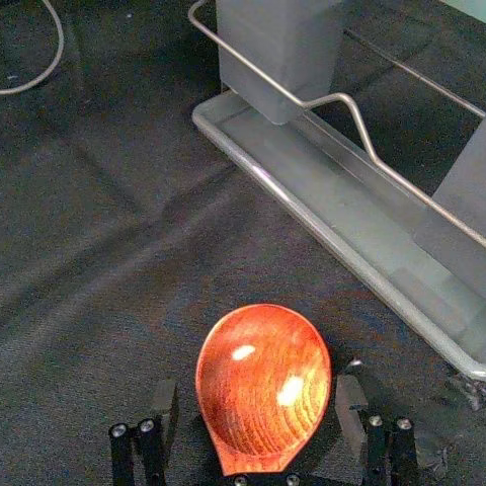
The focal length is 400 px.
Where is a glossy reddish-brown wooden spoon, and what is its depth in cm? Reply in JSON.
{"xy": [263, 377], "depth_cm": 19.0}
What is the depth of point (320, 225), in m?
0.23
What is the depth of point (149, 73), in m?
0.32
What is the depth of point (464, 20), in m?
0.35
